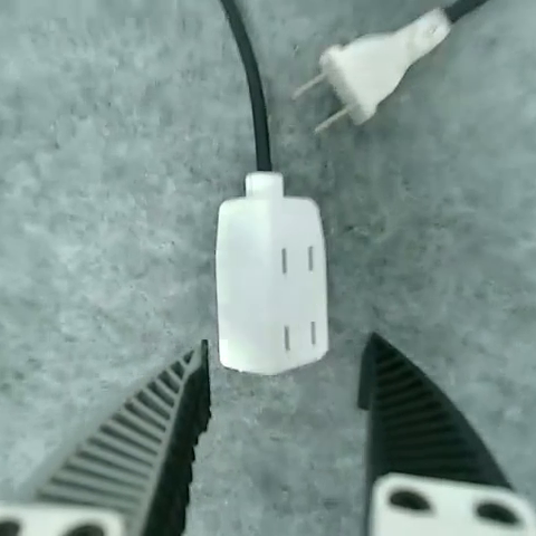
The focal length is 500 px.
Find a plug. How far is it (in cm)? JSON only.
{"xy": [364, 72], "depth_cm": 14.6}
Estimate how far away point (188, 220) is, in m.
0.161
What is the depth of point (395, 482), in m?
0.074
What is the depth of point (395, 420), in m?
0.092
